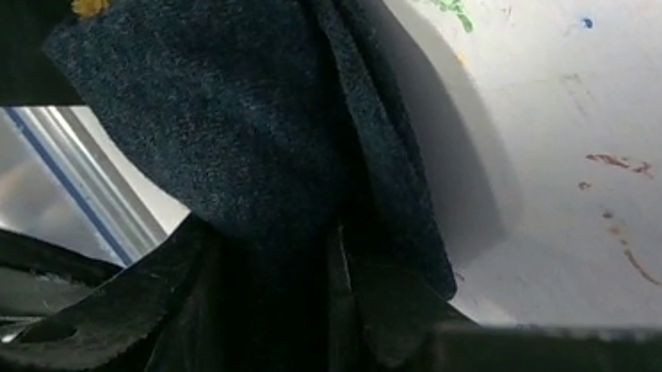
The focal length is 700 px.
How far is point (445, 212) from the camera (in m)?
0.131
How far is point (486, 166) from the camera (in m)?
0.115
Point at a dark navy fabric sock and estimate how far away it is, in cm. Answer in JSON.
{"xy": [232, 70], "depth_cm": 10.7}
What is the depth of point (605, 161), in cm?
9.6
